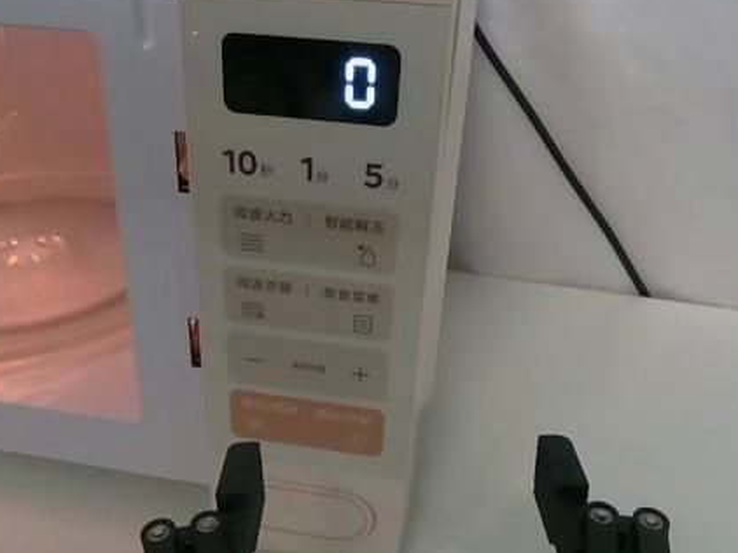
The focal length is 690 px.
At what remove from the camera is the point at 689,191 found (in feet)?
1.59

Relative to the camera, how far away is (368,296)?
23.8 centimetres

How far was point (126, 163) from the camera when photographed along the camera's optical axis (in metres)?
0.23

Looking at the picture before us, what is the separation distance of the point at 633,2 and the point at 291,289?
1.066ft

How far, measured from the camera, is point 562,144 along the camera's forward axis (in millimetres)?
487

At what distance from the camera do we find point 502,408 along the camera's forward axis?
1.364 ft

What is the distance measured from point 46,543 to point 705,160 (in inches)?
17.99

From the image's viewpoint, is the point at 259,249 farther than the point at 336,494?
No

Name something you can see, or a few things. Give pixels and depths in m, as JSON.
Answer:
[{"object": "small keys", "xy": [306, 287], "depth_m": 0.240}]

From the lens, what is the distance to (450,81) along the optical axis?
20.2cm

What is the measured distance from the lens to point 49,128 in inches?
20.72

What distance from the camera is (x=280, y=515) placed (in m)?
0.30

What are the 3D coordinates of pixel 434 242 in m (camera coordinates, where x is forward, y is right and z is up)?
(0.240, 0.023, 0.012)

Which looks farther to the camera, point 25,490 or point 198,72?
point 25,490

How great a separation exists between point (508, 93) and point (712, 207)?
0.550ft

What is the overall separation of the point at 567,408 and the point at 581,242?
6.08 inches

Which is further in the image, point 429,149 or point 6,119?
point 6,119

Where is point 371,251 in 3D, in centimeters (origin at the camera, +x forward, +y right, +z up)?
(22.9, 0.1, 0.9)
